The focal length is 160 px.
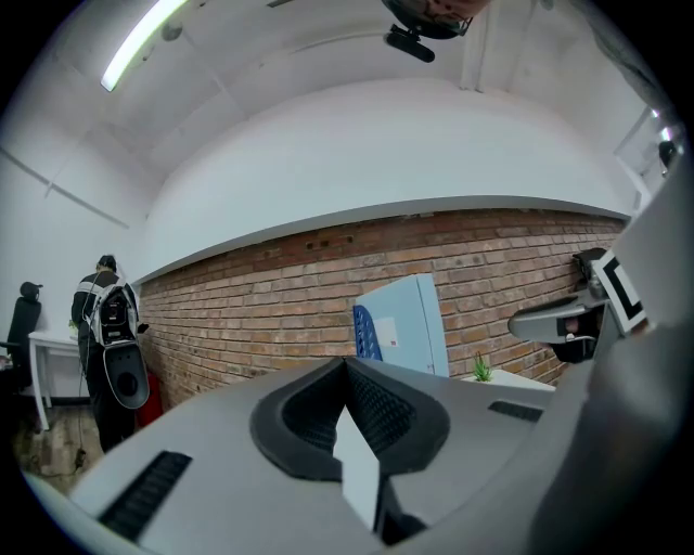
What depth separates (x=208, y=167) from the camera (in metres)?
1.05

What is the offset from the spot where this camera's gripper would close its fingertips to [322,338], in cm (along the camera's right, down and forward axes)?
(-10.4, 19.7, 53.1)

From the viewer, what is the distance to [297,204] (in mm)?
662

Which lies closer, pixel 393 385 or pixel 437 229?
pixel 393 385

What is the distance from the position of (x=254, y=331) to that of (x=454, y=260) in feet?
3.16

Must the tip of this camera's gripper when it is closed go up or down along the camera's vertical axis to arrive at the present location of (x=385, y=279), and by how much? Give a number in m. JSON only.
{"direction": "up", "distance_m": 0.047}

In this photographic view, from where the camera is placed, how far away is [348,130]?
0.74 meters

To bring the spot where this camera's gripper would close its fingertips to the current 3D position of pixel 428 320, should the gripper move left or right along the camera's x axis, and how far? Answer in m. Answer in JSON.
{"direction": "right", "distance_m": 0.121}

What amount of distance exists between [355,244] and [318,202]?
24.0cm

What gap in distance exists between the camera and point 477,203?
556 millimetres

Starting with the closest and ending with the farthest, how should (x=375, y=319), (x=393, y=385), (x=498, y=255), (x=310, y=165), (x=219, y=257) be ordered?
1. (x=393, y=385)
2. (x=375, y=319)
3. (x=498, y=255)
4. (x=310, y=165)
5. (x=219, y=257)

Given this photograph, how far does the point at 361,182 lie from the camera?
622 millimetres

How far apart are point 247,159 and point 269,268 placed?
827mm

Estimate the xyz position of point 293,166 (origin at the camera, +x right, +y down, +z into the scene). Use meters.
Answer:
(-0.277, -0.584, 0.739)

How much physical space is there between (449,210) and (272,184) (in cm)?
87.9

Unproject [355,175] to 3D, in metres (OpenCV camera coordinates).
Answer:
(0.039, -0.444, 0.638)

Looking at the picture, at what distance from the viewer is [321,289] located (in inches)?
27.30

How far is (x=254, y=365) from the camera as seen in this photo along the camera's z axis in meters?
0.67

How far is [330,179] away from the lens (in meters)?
0.66

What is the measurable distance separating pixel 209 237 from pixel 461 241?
4.214 feet

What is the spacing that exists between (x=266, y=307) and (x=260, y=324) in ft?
0.29

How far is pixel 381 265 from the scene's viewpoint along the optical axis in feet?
2.19

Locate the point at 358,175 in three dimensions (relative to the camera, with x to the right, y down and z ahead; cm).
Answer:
(5.2, -44.2, 63.5)

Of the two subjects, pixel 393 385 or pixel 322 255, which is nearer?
pixel 393 385

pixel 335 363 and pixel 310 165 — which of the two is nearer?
pixel 335 363

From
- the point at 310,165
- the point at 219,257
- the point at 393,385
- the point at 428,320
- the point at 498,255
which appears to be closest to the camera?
the point at 393,385

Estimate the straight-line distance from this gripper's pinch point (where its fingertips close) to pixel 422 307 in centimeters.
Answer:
17.1
